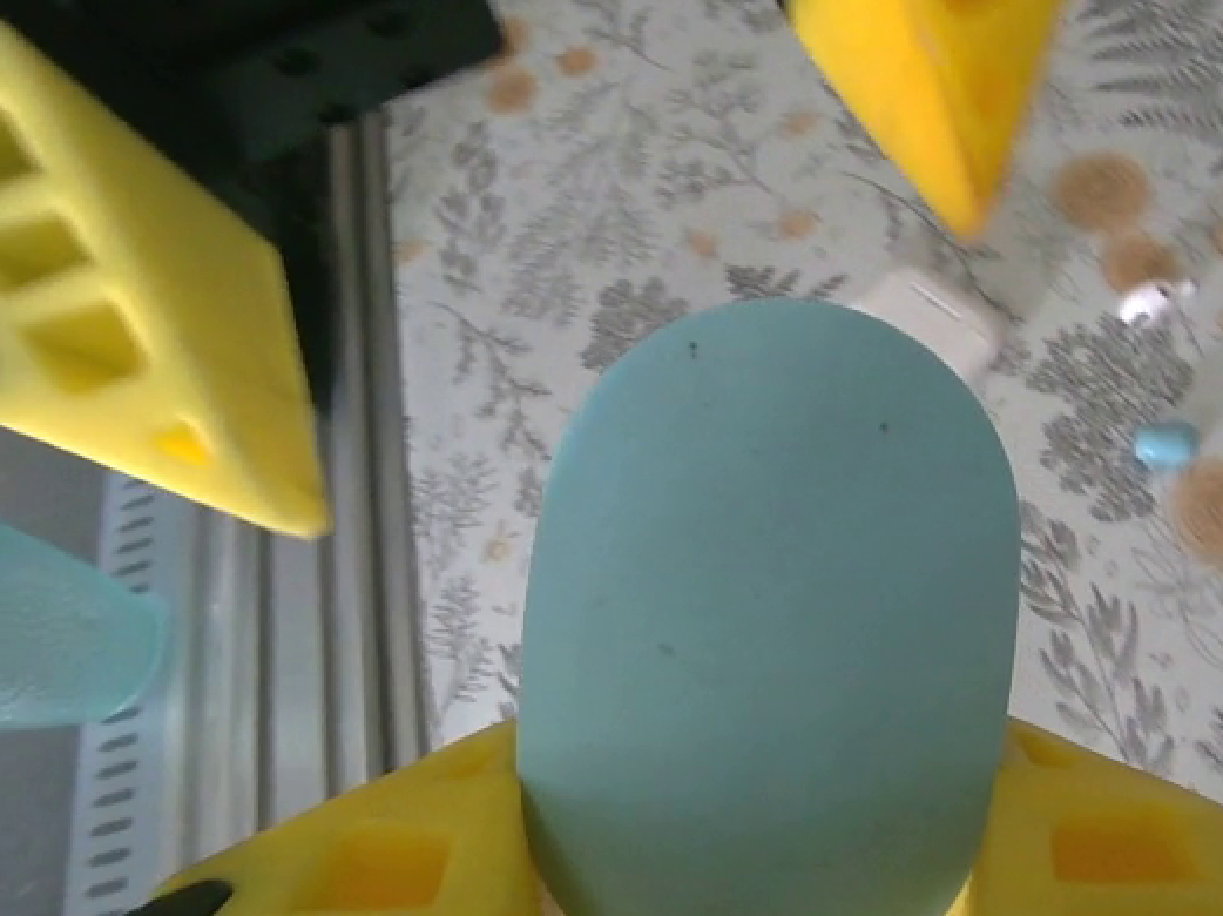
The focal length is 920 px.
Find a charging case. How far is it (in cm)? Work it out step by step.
Pixel: (930, 318)
Edges: (880, 280), (997, 355)
Size in the image = sqrt((997 - 880)^2 + (355 - 280)^2) = 139 px
Real size: about 5.4 cm
Depth = focal length * real size / size in the image = 920 * 5.4 / 139 = 35.7 cm
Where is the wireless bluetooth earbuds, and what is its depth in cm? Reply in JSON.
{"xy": [1146, 299], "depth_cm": 34.8}
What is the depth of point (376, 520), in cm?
39.6
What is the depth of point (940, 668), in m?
0.072
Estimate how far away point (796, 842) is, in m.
0.072
